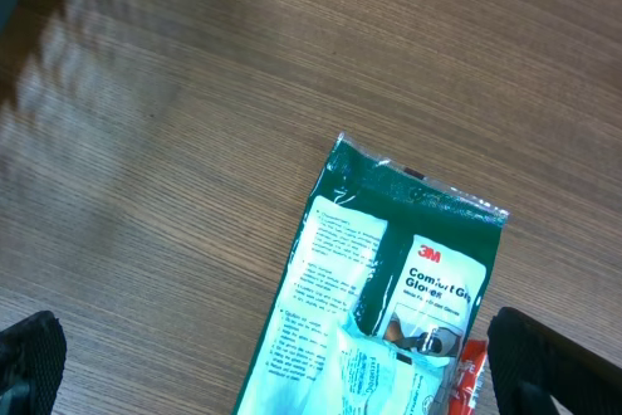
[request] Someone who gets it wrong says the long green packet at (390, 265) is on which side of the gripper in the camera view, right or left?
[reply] left
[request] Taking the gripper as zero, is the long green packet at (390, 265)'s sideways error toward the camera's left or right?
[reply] right
